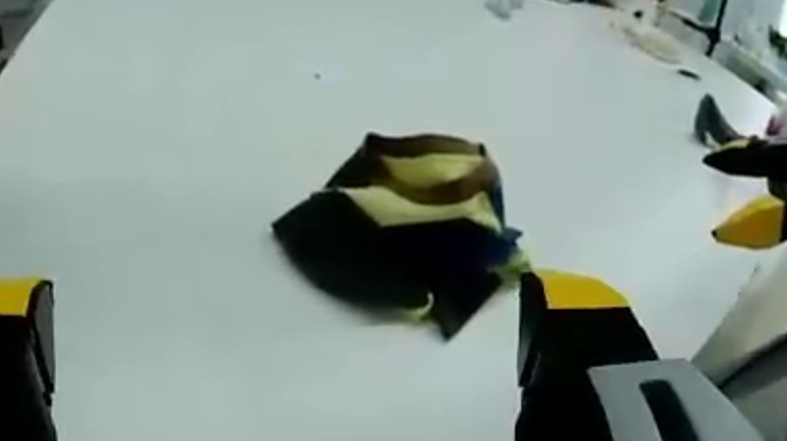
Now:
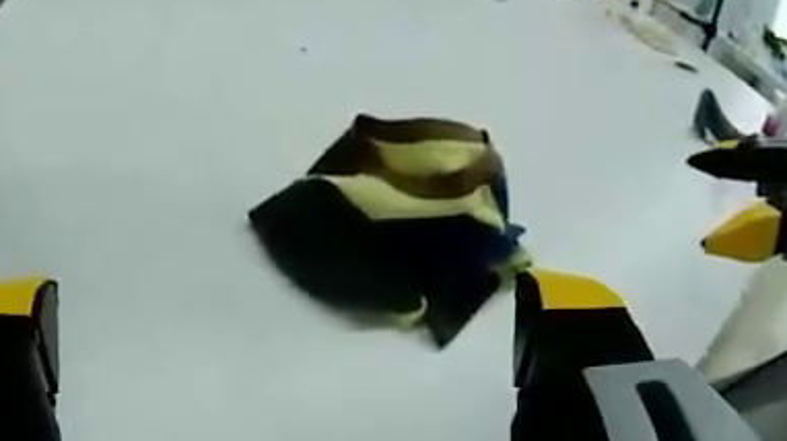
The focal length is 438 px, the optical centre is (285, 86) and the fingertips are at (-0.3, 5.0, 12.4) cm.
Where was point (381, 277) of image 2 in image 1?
[390, 278]
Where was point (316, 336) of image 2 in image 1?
[330, 335]
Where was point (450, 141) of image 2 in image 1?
[450, 154]
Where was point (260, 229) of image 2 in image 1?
[283, 239]
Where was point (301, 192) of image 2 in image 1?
[318, 204]
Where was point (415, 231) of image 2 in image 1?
[419, 235]
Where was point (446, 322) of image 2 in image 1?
[451, 317]
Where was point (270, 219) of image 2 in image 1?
[291, 229]
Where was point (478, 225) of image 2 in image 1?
[477, 228]
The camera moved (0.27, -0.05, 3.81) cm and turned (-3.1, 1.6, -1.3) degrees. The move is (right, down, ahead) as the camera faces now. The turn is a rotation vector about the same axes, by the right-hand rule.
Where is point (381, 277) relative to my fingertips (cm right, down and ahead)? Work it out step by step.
In image 1: (390, 278)
Lens distortion: too large to triangulate
Depth by eye ≈ 27.6 cm
Right of the camera ≈ 6.6 cm
Down from the camera ≈ 13.2 cm
From the fingertips = (right, down, depth) − fingertips = (6.6, 13.2, 27.6) − (-0.3, 5.0, 12.4) = (6.9, 8.2, 15.2) cm
Would the fingertips close on that exact spot? no
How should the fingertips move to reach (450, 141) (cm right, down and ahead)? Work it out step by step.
In image 1: (450, 154)
Lens distortion: too large to triangulate
Depth by eye ≈ 28.8 cm
Right of the camera ≈ 11.5 cm
Down from the camera ≈ 3.8 cm
From the fingertips = (right, down, depth) − fingertips = (11.5, 3.8, 28.8) − (-0.3, 5.0, 12.4) = (11.8, -1.2, 16.4) cm
Would the fingertips close on that exact spot? no
